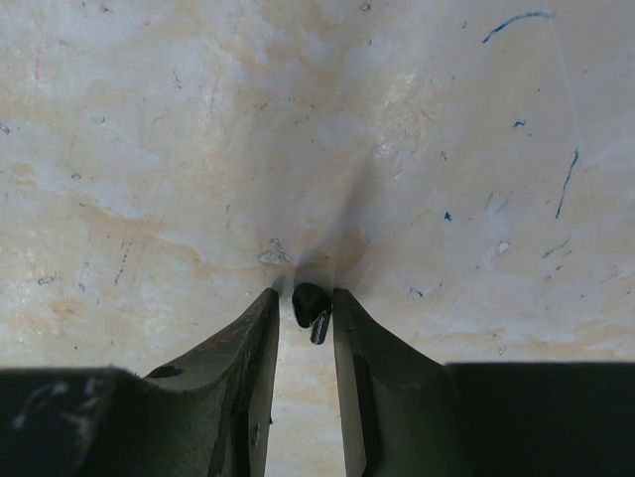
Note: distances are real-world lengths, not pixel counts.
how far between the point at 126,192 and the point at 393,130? 3.4 inches.
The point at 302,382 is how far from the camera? 7.1 inches.
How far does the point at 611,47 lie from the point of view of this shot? 4.1 inches.
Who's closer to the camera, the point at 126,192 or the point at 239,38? The point at 239,38.
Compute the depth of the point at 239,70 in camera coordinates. 4.2 inches.
